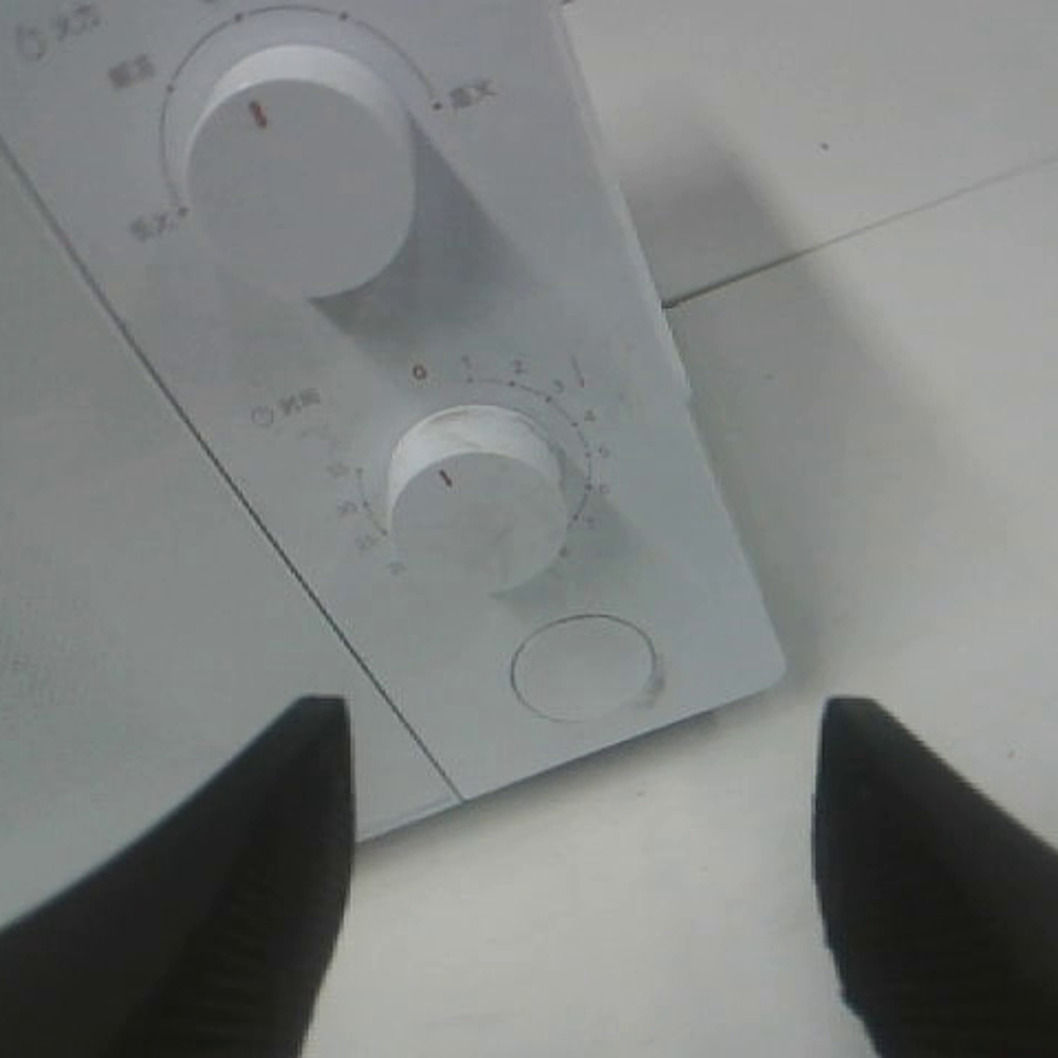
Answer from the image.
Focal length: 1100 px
the round door button @ (591, 666), width
In mm, please.
About 36 millimetres
what is distance of the round door button @ (591, 666) to the camera
In mm, please.
About 267 millimetres
